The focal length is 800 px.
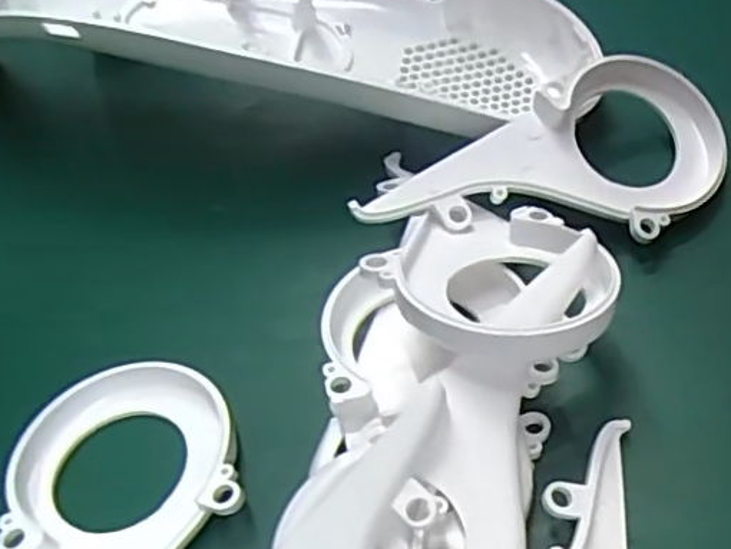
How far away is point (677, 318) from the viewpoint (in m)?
0.178

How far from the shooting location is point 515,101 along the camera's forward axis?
9.07 inches

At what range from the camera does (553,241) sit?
17.5cm

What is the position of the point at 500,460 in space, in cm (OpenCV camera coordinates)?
(2.6, 3.5, 14.8)

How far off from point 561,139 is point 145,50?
103 millimetres

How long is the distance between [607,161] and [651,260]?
0.037 m

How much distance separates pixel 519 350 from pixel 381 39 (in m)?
0.116

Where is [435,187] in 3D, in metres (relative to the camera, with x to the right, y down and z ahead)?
(0.017, -0.020, 0.190)

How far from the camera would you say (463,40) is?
0.236 metres

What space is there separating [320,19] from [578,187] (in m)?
0.089

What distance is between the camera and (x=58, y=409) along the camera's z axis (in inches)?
7.36

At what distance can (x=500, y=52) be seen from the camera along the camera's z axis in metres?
0.236

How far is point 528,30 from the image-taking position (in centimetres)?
23.2

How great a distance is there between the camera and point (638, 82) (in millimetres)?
204

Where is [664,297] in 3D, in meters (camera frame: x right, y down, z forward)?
(0.071, 0.005, 0.182)

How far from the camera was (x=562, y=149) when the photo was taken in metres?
0.198

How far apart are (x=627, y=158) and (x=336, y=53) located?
8.5 cm
